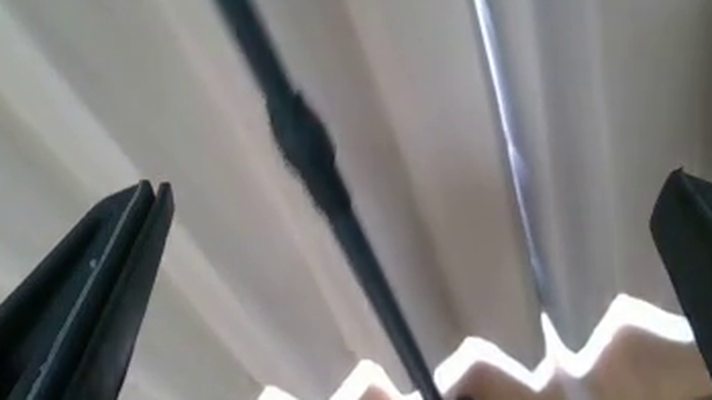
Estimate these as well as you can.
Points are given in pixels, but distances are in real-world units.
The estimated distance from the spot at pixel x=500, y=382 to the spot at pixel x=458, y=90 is 62.6 cm.
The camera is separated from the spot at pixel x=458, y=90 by 68.9 cm.
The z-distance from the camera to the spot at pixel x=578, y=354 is 109.8 cm.
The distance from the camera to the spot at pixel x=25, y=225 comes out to 74.9 cm.
